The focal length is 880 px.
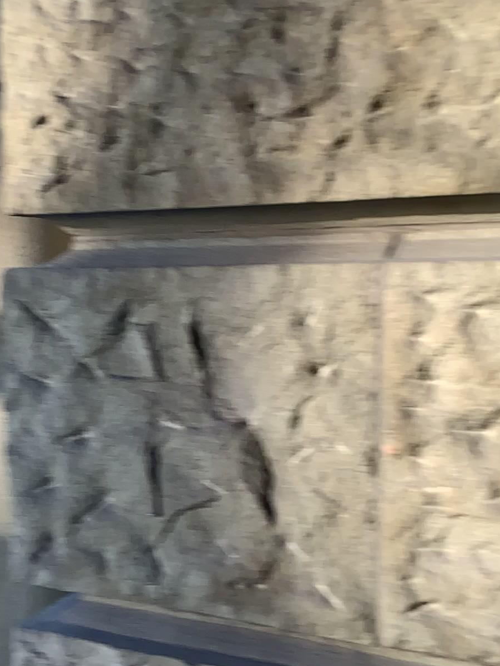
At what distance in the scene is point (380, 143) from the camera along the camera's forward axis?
38.8 inches

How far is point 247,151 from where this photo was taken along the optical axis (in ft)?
3.44

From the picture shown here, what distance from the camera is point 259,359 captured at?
1046mm

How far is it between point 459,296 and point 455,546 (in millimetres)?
274

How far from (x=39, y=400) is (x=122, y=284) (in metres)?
0.20

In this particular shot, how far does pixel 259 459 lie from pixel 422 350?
0.24 meters

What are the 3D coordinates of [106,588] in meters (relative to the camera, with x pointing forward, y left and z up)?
(1.17, 0.19, -0.34)

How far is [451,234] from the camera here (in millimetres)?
996

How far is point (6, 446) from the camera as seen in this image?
1.22m

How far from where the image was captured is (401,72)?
971 mm

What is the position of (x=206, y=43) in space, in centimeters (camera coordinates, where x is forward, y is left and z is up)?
(106, 5, 34)

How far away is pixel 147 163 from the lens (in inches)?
43.5

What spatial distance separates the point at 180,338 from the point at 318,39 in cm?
38

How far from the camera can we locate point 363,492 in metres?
1.01

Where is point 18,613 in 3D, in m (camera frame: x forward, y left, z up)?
(1.72, 0.46, -0.56)

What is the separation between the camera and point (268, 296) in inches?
41.1
